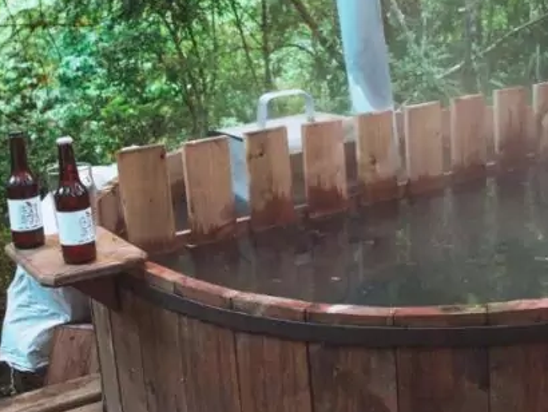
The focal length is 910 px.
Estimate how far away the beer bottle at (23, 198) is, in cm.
245.5
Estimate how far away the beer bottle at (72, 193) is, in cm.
230.3
